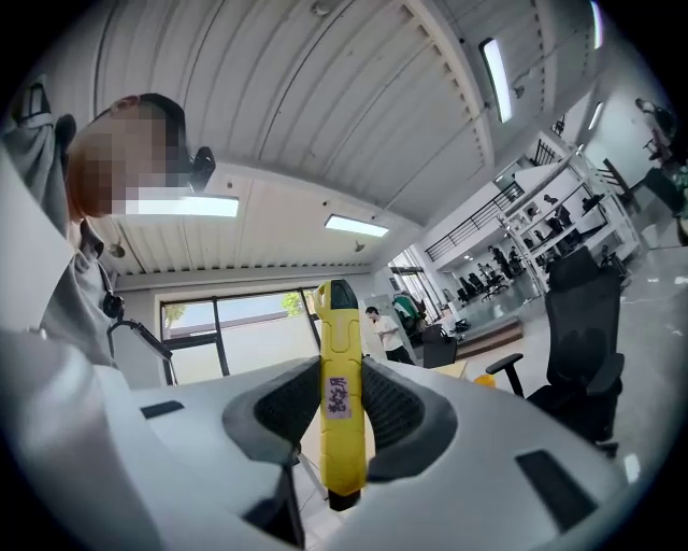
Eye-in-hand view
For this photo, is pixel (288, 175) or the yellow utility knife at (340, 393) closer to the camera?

the yellow utility knife at (340, 393)

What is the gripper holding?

It is holding a yellow utility knife upright between its two dark fingers.

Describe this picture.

A fisheye view shows a gripper holding up a yellow object in a large white workspace, with a person with a blurred face at the left and office chairs in the background.

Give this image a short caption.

Gripper with yellow utility knife in workshop

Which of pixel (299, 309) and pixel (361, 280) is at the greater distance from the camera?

pixel (361, 280)

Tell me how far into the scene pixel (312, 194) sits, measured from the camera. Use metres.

1.87 m

